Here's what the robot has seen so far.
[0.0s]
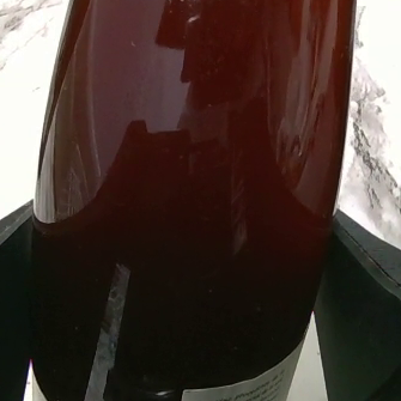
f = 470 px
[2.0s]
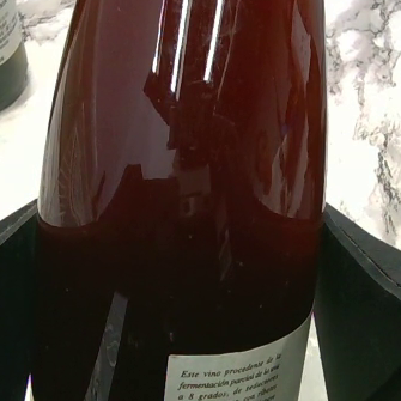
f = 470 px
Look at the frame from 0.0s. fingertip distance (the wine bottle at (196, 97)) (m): 0.07
